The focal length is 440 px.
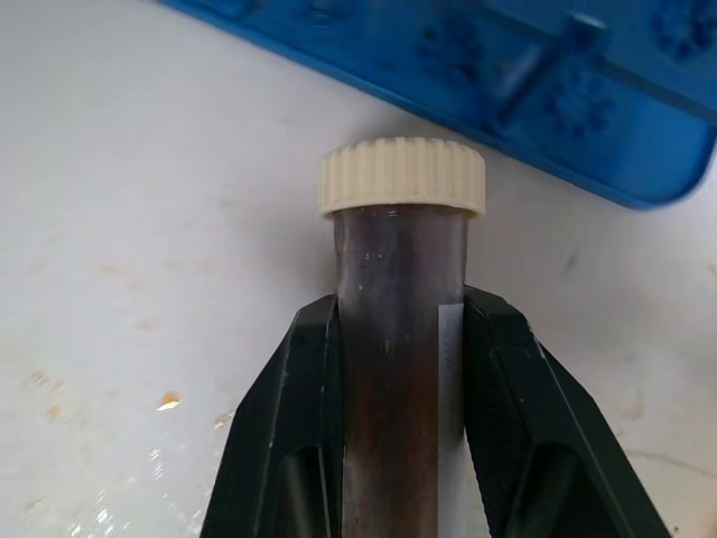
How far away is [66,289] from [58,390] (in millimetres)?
24

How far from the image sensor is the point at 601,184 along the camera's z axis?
0.110m

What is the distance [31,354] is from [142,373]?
0.088ft

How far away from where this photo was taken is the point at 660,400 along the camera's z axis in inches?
4.51

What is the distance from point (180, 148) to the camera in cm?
11.0

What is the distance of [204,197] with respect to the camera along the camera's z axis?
0.361 ft

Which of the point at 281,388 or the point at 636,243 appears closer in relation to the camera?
the point at 281,388

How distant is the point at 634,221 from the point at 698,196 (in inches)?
0.76

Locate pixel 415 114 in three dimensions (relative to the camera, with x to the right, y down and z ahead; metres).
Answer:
(0.016, -0.039, 0.112)

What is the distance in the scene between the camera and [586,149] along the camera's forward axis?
0.358ft

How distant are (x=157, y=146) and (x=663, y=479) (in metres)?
0.155

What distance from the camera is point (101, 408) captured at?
10.6 centimetres

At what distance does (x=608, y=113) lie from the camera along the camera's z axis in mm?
108

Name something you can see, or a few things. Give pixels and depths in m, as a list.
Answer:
- brown tube (399, 370): 0.078 m

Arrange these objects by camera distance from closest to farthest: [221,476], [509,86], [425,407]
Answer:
1. [221,476]
2. [425,407]
3. [509,86]

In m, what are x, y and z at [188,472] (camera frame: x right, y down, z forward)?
(-0.040, 0.049, 0.107)

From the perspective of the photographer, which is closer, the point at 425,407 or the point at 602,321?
the point at 425,407

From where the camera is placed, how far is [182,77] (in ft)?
0.366
